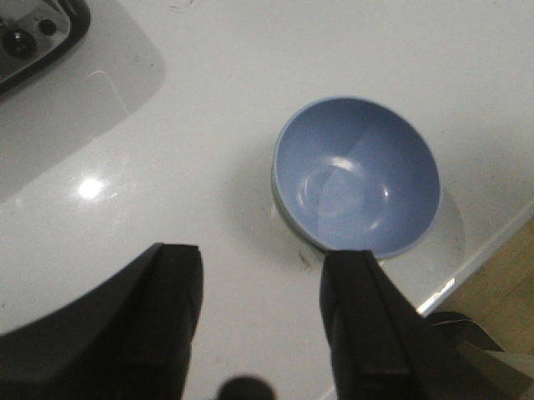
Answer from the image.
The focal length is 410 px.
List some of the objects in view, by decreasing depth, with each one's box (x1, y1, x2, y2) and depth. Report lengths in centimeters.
- black electronic device: [0, 0, 90, 93], 38.7 cm
- blue bowl: [272, 98, 441, 258], 37.0 cm

